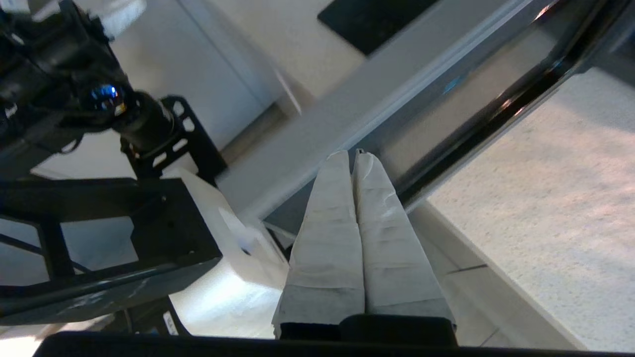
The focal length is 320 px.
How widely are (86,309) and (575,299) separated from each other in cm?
44.2

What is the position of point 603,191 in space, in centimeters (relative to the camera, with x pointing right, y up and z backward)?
(31.7, -1.3, -35.4)

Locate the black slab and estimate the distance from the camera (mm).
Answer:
(371, 20), 491 mm

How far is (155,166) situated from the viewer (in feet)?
1.976

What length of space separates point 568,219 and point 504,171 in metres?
0.083

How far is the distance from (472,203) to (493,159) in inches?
2.40

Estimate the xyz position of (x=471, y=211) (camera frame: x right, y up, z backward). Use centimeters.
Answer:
(18.3, -3.9, -38.4)

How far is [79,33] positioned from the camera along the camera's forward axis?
1.322ft

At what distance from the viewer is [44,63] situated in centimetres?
39.7

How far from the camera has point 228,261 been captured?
10.58 inches

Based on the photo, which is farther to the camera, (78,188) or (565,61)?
(565,61)

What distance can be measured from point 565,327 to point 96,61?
64.6 centimetres

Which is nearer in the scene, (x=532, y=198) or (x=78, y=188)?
(x=78, y=188)

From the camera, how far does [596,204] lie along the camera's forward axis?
0.352 m

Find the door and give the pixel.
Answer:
(397, 108)

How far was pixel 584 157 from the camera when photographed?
1.206ft

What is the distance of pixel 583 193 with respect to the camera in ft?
1.176

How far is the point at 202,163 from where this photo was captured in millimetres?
593
